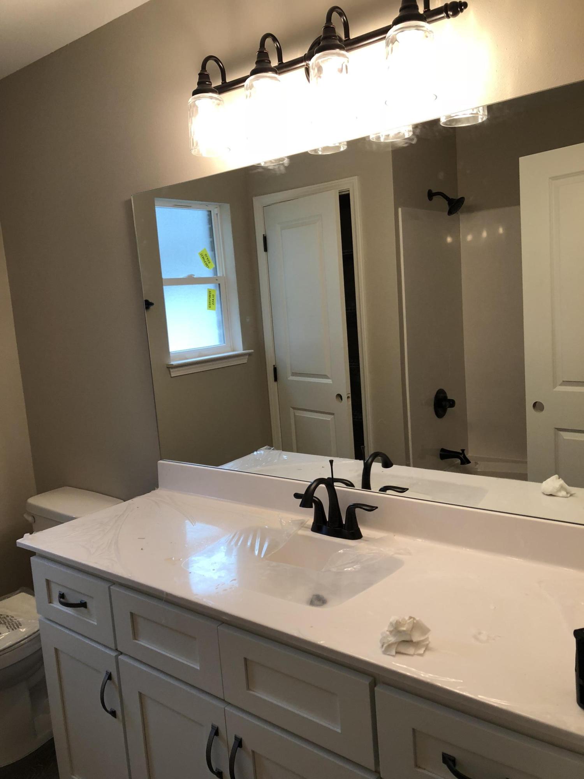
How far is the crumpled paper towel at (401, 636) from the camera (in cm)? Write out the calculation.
Opposite edges: (380, 636), (429, 636)
Actual span ≈ 8.8 cm
Span in pixels = 429 - 380 = 49 px
Focal length ≈ 630 px
Depth = focal length · actual span / span in pixels = 630 · 8.8 / 49 = 113.1 cm
